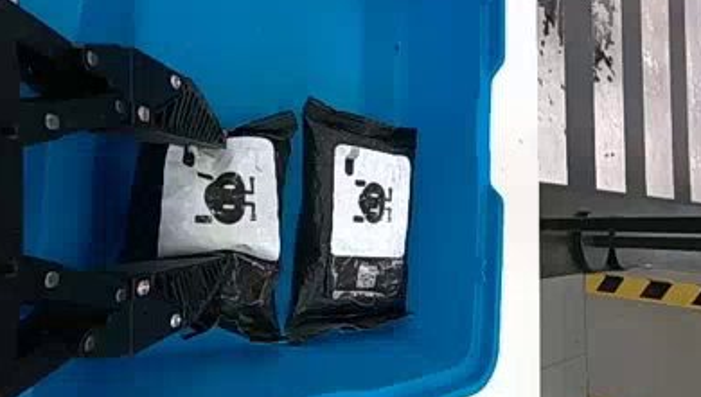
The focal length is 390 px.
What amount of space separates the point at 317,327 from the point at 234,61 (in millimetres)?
158

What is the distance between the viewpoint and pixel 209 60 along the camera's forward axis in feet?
0.696

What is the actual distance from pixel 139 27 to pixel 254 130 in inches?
2.98

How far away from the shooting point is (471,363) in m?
0.222

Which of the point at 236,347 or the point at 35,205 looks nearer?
the point at 35,205

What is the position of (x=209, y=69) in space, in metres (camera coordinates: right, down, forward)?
(-0.077, -0.071, 0.212)

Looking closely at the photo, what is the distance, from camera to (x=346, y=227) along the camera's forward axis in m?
0.228

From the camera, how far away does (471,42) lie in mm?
241

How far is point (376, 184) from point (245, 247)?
93 millimetres

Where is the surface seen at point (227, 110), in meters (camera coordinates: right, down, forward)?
(-0.069, -0.049, 0.217)

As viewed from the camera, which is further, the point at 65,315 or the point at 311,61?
the point at 311,61

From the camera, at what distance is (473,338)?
0.225 m

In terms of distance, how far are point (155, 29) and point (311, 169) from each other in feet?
0.354

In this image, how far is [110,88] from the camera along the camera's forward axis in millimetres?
121

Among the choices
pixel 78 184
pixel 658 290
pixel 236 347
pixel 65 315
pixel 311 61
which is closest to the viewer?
pixel 65 315

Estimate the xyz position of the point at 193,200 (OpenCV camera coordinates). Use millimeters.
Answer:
(-70, 1, 173)

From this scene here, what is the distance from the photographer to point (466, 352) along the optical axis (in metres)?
0.225

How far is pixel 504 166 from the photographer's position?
0.352 m

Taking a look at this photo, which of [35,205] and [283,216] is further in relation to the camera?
[283,216]

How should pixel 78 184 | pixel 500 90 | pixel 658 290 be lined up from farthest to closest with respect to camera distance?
pixel 658 290 → pixel 500 90 → pixel 78 184

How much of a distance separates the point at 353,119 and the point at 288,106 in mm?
41

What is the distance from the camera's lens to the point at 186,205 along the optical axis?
6.75 inches

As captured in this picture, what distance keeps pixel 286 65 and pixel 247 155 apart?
82mm
